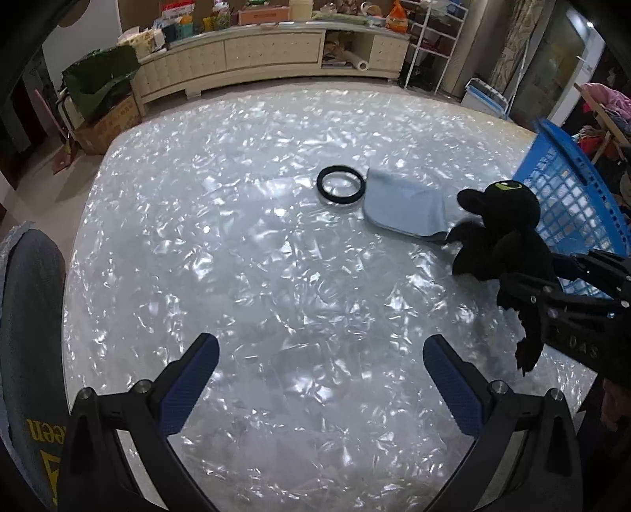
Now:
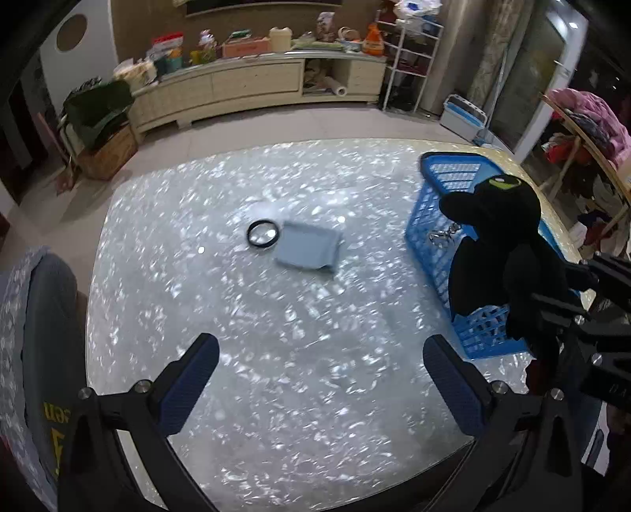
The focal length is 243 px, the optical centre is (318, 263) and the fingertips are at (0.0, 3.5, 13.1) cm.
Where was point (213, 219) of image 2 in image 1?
[259, 163]
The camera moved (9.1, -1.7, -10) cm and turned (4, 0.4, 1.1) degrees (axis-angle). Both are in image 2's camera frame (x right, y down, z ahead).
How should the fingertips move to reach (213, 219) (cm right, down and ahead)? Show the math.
Same point in image 1: (259, 163)
Lens distortion: too large to triangulate
Estimated depth ≈ 32.5 cm
Right of the camera ≈ -15.2 cm
Down from the camera ≈ -6.5 cm
From the fingertips = (right, down, depth) - fingertips = (-15.2, -6.5, 32.5) - (0.0, 3.5, 13.1) = (-15.2, -10.0, 19.4) cm
Between the fingers? no
